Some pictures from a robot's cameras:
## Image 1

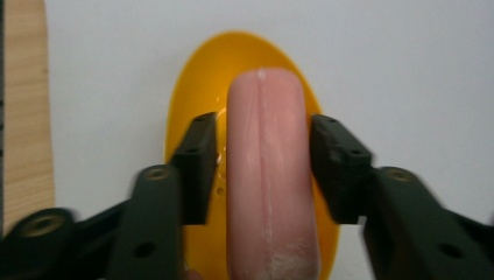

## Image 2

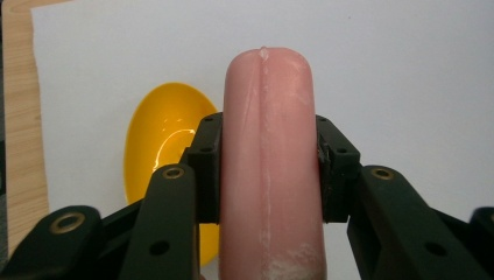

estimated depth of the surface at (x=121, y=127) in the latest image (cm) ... 23.2
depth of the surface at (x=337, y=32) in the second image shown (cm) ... 30.5
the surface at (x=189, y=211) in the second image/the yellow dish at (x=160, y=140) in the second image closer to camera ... surface at (x=189, y=211) in the second image
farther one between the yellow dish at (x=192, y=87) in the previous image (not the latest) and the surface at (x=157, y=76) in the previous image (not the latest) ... surface at (x=157, y=76) in the previous image (not the latest)
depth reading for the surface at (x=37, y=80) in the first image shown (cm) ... 18.6
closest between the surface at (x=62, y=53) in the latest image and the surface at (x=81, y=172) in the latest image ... surface at (x=81, y=172) in the latest image
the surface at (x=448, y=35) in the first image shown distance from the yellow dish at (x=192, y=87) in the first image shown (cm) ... 22.4
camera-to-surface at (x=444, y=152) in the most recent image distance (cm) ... 24.8
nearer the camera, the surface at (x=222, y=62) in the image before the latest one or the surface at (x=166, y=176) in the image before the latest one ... surface at (x=166, y=176) in the image before the latest one
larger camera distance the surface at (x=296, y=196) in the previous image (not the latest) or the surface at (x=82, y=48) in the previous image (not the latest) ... surface at (x=82, y=48) in the previous image (not the latest)
